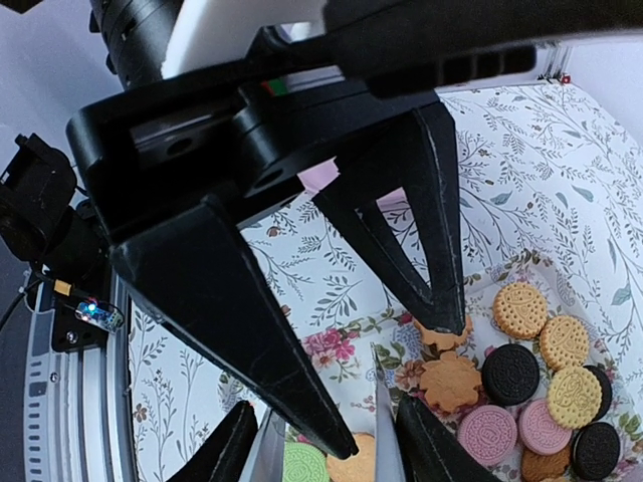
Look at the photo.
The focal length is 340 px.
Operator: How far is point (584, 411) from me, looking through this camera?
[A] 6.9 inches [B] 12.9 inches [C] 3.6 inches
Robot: A
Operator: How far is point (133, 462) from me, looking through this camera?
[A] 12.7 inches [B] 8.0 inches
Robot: B
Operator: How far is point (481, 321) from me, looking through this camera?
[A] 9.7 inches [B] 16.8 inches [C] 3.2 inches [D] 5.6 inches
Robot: A
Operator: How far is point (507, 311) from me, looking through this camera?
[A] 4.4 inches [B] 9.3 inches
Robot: B
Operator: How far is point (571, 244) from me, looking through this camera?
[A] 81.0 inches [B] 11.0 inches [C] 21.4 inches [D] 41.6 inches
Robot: B
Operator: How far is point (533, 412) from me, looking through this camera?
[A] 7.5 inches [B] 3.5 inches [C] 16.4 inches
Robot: A
